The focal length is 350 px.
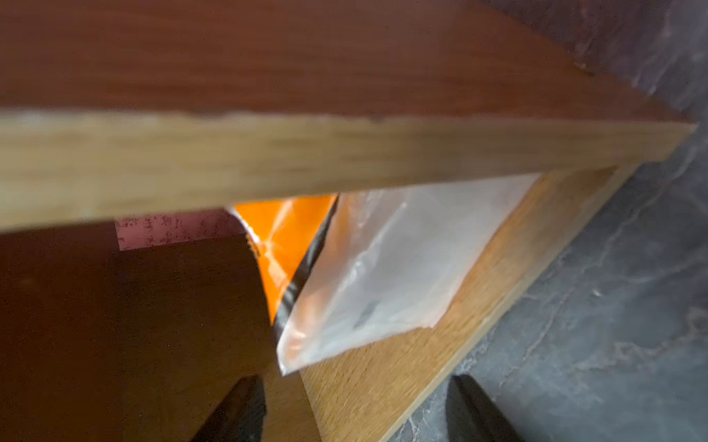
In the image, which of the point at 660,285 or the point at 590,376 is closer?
the point at 660,285

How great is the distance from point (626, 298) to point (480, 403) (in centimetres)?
6.6

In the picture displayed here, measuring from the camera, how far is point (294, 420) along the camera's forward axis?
0.307m

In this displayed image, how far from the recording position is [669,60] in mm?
96

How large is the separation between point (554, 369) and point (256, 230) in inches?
4.79

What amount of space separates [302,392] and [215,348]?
8.8cm

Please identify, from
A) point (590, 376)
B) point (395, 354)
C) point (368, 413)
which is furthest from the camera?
point (368, 413)

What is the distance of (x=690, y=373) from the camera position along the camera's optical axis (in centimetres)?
10.2

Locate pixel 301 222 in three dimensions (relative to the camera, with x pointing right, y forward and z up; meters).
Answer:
(-0.014, 0.094, 0.000)

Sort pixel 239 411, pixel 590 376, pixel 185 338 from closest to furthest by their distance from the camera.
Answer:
pixel 239 411, pixel 590 376, pixel 185 338

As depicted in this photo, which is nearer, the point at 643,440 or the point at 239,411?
the point at 239,411

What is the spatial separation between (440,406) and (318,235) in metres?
0.151

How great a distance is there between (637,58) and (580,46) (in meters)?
0.018

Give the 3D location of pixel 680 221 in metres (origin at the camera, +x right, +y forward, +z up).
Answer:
(0.091, 0.099, 0.000)

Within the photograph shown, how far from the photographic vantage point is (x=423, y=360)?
0.569 ft

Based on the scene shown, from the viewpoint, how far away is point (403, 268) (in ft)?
0.352

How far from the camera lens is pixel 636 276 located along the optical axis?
0.362 ft

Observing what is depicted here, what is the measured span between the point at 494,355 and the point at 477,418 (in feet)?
0.299

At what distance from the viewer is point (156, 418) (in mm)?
279

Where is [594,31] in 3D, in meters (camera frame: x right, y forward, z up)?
(0.077, 0.110, 0.057)

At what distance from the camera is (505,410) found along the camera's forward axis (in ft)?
0.527

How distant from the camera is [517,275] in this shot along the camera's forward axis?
0.403 ft

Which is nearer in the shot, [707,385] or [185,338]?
[707,385]
